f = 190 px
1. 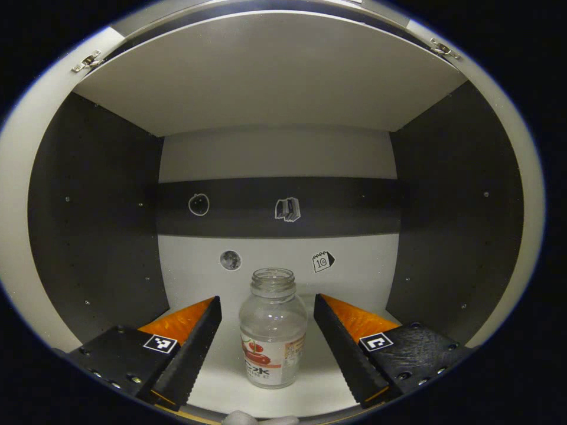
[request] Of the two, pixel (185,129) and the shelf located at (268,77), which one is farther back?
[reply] pixel (185,129)
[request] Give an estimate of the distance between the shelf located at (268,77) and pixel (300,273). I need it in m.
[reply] 0.346
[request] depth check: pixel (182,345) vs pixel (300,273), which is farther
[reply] pixel (300,273)
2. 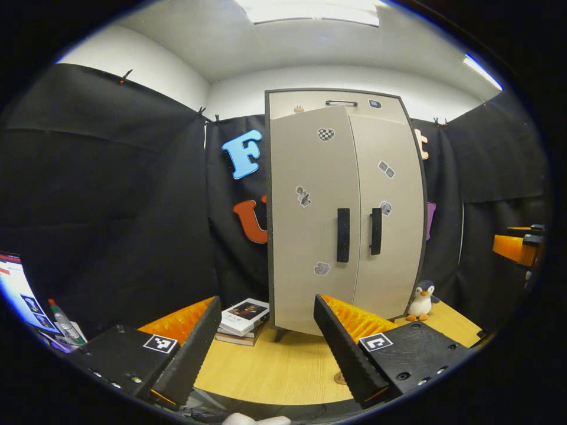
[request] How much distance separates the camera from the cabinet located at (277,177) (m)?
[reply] 0.528
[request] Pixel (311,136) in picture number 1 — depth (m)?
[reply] 0.324
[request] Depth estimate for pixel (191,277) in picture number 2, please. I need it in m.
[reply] 0.927
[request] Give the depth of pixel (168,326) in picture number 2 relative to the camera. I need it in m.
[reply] 0.081
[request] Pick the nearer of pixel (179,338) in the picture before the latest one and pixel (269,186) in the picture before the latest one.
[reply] pixel (179,338) in the picture before the latest one
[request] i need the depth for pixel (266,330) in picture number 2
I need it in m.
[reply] 0.725
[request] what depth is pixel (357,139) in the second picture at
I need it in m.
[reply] 0.425
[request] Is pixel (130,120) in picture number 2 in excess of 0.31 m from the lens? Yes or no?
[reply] Yes.
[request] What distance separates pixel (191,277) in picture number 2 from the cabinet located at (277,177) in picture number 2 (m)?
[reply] 0.826
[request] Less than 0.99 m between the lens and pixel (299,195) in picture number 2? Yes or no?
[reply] Yes.
